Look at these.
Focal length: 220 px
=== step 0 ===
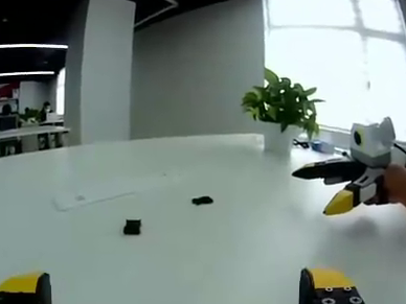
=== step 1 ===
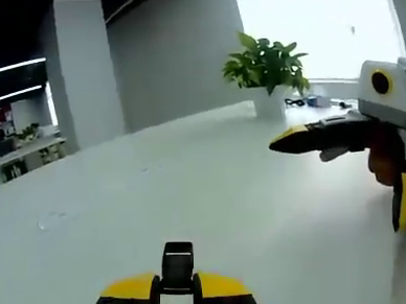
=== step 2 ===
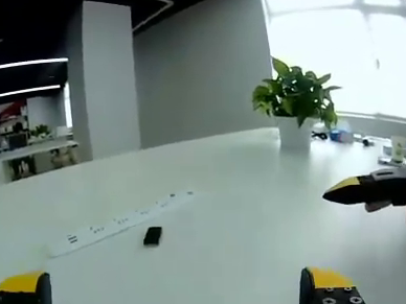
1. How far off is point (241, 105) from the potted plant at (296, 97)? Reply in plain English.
Roughly 1.8 m in a straight line.
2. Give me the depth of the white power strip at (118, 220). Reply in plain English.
Estimated at 0.3 m.
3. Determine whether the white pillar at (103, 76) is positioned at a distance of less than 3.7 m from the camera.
Yes
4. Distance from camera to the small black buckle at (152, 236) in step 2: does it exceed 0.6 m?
No
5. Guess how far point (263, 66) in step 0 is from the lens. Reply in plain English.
Approximately 2.3 m.
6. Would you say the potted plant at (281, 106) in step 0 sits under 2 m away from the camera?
Yes
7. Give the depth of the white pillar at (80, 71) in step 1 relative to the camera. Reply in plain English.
2.2 m or so.
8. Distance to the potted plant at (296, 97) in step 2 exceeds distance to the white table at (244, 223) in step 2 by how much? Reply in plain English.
The potted plant at (296, 97) in step 2 sits 0.4 m further back.
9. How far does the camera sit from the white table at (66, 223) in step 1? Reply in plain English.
The depth is 0.3 m.
